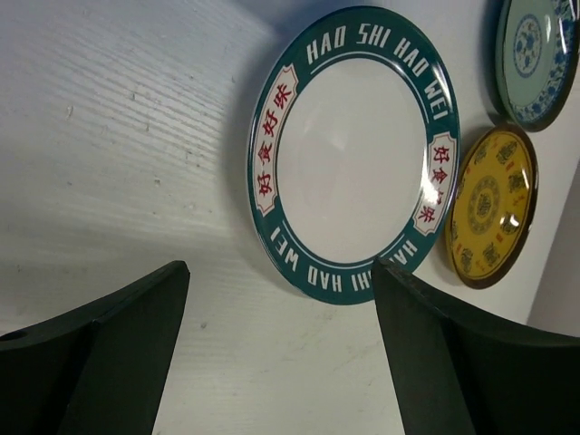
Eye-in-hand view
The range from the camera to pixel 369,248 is 252 millimetres.
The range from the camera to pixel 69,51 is 140 millimetres.
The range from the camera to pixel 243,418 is 224 millimetres.
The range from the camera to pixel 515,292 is 418 millimetres.
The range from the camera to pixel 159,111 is 163 millimetres.
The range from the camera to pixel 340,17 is 189 millimetres.
